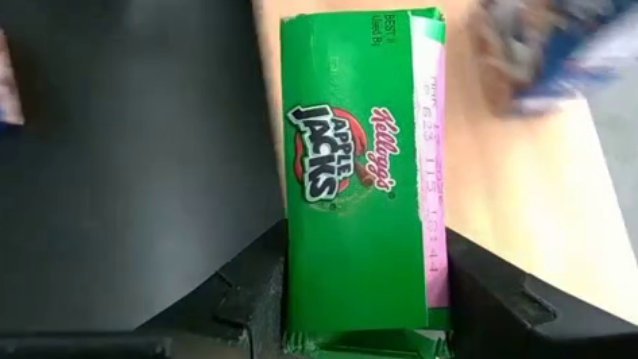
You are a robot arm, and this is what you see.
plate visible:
0
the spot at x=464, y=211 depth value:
26.0 centimetres
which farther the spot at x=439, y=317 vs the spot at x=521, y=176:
the spot at x=521, y=176
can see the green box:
1
